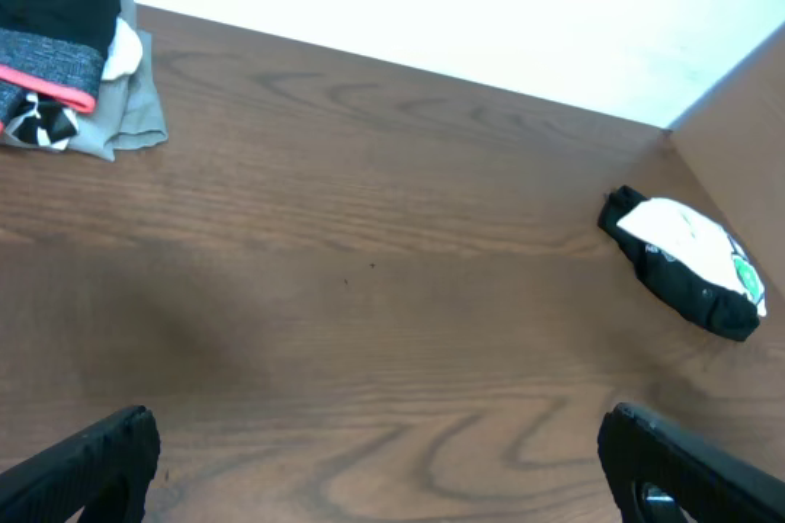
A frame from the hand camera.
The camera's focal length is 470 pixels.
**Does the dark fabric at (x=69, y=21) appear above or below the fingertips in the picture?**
Above

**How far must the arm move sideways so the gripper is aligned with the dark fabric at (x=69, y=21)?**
Left by 239 millimeters

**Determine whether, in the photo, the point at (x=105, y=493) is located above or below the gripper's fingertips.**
Below

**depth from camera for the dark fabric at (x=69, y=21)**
357 millimeters

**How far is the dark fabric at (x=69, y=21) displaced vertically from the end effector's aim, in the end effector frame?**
Up by 81 millimeters

